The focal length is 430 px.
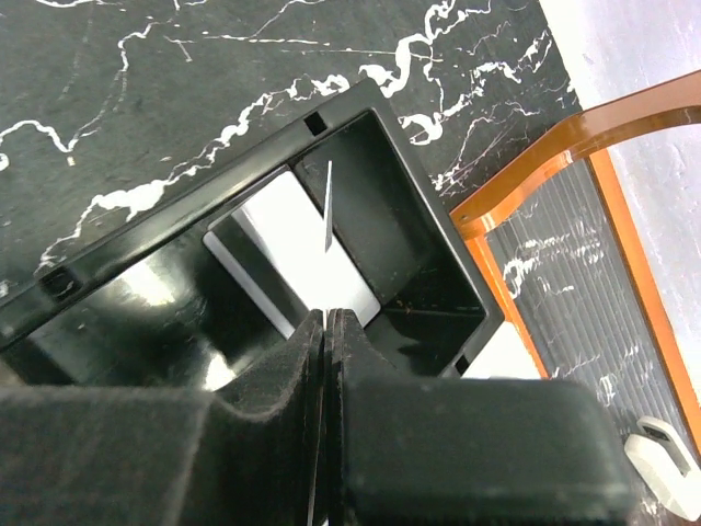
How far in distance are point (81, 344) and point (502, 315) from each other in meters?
0.178

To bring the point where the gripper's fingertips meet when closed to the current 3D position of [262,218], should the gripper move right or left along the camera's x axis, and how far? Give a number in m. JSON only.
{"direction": "left", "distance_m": 0.035}

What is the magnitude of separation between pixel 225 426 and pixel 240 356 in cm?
17.0

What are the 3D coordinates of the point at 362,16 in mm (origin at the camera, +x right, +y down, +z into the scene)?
(6, -149, 255)

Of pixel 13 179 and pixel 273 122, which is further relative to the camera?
pixel 273 122

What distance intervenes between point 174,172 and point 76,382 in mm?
97

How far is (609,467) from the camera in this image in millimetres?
30

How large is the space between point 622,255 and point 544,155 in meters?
0.157

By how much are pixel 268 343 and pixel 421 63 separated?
0.664 ft

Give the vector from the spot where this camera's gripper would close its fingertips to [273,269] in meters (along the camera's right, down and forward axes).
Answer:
(-0.030, -0.016, 0.063)

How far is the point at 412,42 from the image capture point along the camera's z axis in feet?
0.905

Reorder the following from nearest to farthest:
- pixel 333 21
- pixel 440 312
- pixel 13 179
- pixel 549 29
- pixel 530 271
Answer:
pixel 13 179 < pixel 440 312 < pixel 333 21 < pixel 530 271 < pixel 549 29

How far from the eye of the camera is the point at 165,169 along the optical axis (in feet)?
0.634

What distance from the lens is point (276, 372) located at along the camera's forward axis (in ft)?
0.286

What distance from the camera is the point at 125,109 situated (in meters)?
0.185

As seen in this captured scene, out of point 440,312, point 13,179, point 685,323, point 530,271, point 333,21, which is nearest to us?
point 13,179

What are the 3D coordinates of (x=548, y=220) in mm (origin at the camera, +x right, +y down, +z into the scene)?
(156, -37, 341)

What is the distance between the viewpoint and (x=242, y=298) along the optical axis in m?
0.206

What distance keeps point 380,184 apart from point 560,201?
0.221 metres

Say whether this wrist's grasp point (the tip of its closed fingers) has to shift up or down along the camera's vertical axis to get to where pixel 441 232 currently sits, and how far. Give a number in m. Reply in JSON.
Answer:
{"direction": "up", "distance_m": 0.031}

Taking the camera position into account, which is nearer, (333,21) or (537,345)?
(333,21)

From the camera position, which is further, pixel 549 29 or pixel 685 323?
pixel 685 323

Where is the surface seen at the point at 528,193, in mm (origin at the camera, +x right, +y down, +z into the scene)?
(110, -46, 267)

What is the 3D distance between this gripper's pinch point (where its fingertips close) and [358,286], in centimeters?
9.0

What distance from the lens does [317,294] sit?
22.5 centimetres

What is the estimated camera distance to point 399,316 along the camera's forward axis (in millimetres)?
232

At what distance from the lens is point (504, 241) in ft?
1.030
